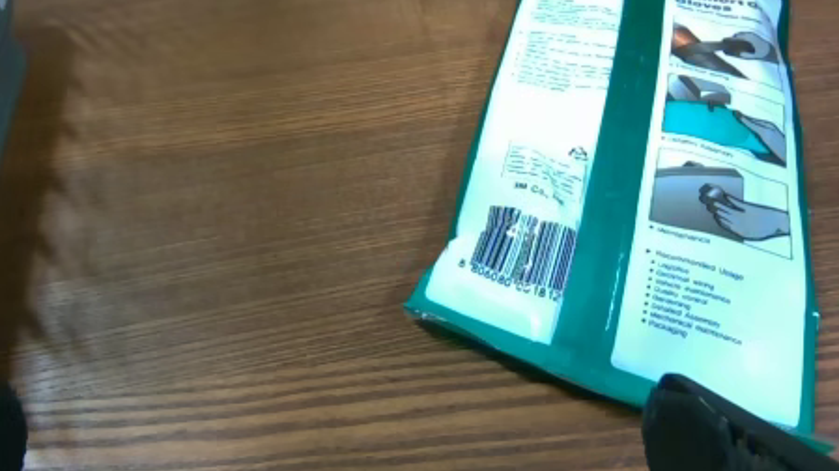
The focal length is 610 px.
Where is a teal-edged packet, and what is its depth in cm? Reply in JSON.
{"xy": [621, 270], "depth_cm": 22.7}
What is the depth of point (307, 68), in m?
0.33
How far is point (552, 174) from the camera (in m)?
0.25
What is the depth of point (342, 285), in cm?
25.1
